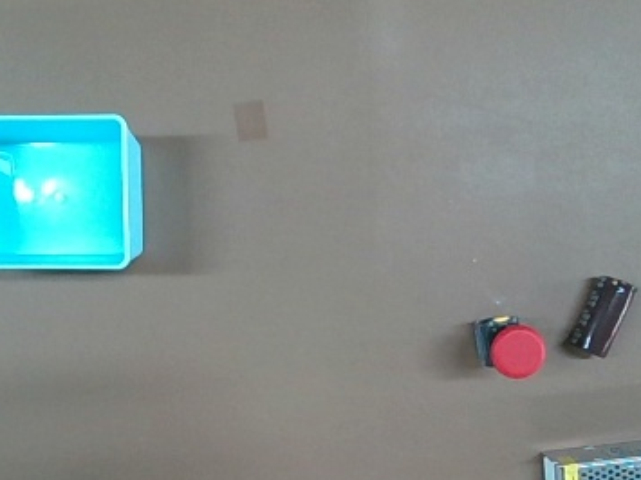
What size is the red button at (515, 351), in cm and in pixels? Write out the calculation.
Actual size ≈ 3.9 cm
Opposite edges: (492, 351), (546, 351)
Apparent size = 546 − 492 = 54 px
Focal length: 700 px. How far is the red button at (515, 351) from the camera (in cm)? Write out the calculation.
Distance from the camera = focal length × actual size ÷ apparent size = 700 × 3.9 ÷ 54 = 50.6 cm
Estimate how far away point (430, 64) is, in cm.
54.3
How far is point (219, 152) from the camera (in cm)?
55.7
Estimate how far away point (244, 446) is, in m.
0.588
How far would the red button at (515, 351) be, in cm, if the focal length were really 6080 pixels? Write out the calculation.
Distance from the camera = focal length × actual size ÷ apparent size = 6080 × 3.9 ÷ 54 = 439.1 cm
